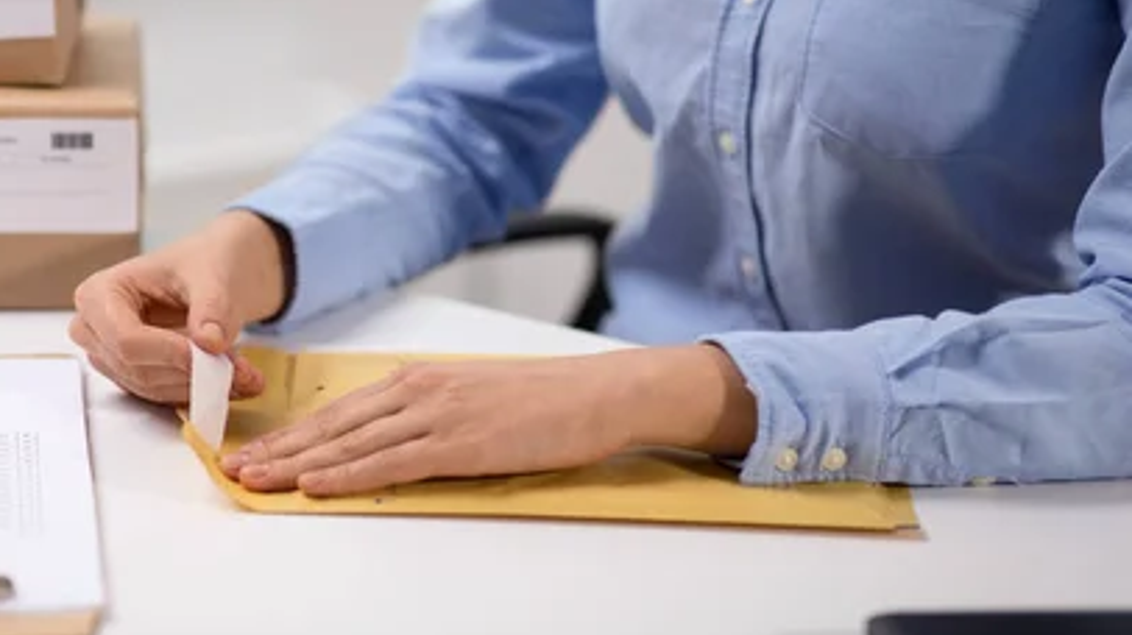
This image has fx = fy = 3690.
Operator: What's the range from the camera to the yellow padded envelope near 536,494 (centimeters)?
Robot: 159.8 centimeters
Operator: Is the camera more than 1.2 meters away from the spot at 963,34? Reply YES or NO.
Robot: YES
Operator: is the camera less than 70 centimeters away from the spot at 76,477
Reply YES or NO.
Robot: NO
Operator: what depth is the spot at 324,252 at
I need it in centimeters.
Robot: 179.6 centimeters
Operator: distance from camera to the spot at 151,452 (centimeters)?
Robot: 164.7 centimeters
